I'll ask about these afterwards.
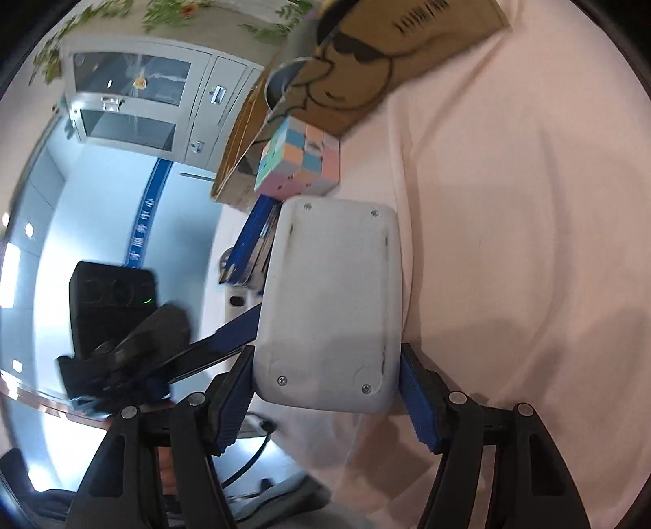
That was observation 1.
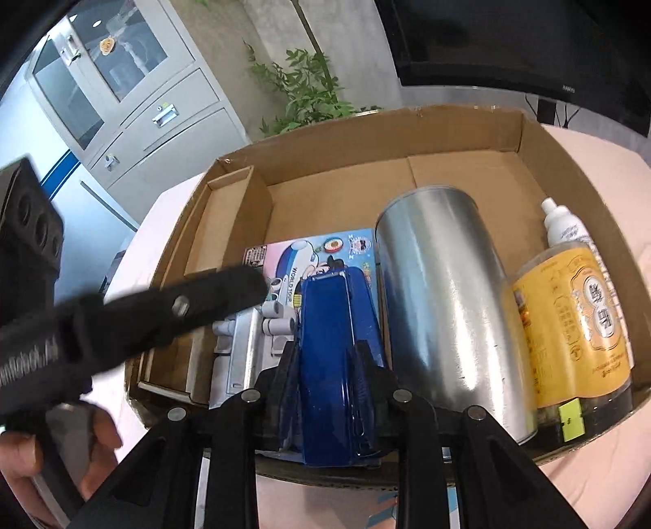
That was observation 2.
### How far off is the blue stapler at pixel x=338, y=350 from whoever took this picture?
About 12.5 centimetres.

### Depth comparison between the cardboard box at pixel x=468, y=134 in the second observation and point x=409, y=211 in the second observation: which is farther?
The cardboard box at pixel x=468, y=134 in the second observation sits farther back.

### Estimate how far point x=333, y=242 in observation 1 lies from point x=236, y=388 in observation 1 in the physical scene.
About 8.5 centimetres apart.

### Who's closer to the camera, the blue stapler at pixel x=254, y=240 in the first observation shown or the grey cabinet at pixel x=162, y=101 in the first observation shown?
Should be the blue stapler.

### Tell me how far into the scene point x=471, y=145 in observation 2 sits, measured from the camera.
The camera is 28.2 centimetres from point x=471, y=145 in observation 2.

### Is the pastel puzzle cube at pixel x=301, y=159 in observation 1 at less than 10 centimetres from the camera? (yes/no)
no

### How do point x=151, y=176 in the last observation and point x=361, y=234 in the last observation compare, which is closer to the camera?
Point x=361, y=234 in the last observation is nearer the lens.

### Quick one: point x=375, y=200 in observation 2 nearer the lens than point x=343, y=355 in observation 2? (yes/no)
no

